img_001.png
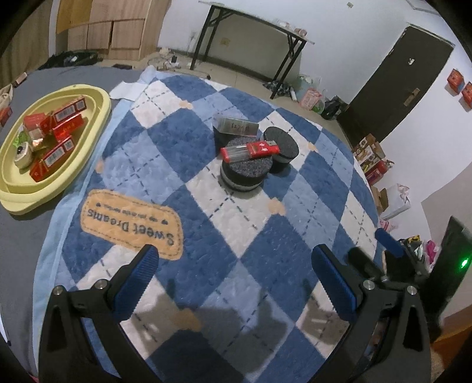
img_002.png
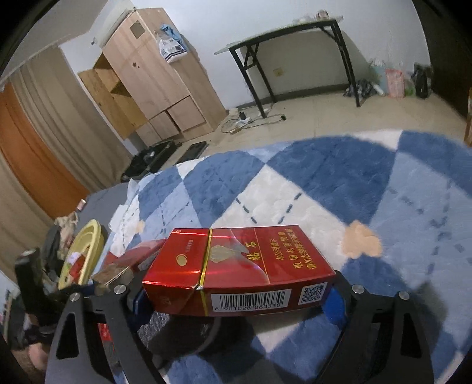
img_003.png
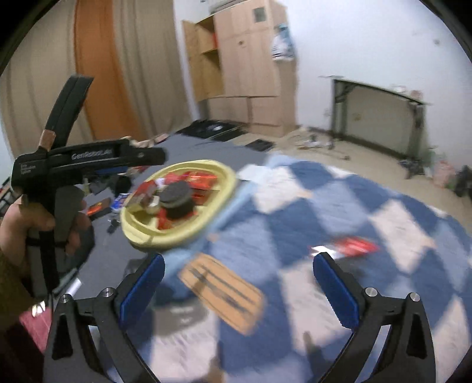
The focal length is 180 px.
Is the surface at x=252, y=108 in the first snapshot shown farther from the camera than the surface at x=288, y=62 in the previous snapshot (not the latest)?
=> No
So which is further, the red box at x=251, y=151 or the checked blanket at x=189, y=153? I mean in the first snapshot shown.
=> The checked blanket
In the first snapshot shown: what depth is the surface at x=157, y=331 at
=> 6 in
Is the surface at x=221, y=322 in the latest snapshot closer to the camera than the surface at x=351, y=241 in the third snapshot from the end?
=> Yes
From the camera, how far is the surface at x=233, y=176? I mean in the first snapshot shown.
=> 10 in
